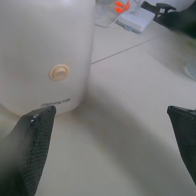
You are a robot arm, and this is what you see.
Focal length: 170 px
Query: In this picture, how far from the camera is pixel 185,113 (millimetres)?
Result: 82 millimeters
Query: Of pixel 31,133 and pixel 58,67, which lies nearer to the camera?
Result: Pixel 31,133
Query: How far would I have to move to get from pixel 58,67 to pixel 34,139 in a straight line (millimetres)?
Result: 116 millimeters
Query: Check whether the distance from the camera to pixel 130,114 exceeds 300 millimeters.
Result: No
Query: Estimate the camera's range to pixel 62,70. Give it in millimetres.
Result: 176 millimeters
